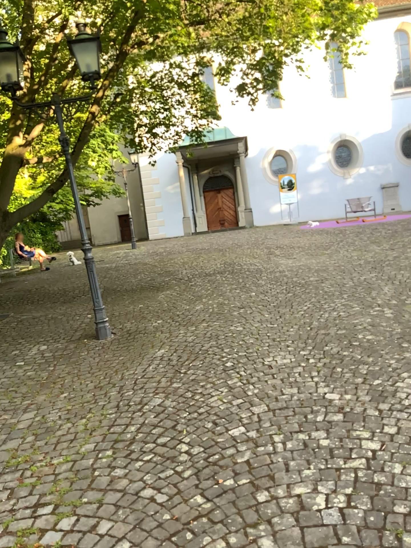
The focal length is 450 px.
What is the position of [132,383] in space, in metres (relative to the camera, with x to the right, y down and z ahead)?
(-0.60, 0.97, 3.80)

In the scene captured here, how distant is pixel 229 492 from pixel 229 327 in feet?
9.59

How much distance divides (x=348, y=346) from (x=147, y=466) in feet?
6.75

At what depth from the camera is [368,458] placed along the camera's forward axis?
7.13 ft

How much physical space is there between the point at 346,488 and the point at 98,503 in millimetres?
1167

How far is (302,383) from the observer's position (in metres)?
3.19

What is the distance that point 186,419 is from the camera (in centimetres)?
293

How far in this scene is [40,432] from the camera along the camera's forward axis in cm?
310

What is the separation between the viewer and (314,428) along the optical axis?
2.53 m

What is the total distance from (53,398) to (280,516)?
244 cm

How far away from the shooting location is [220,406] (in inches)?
119

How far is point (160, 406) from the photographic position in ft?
10.5

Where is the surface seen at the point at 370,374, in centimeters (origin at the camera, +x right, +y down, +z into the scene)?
(115, 74, 313)

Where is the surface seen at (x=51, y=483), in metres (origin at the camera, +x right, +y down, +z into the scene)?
(-0.82, 1.16, 2.43)

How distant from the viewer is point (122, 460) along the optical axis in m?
2.54

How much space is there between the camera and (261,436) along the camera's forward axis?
2.54 m
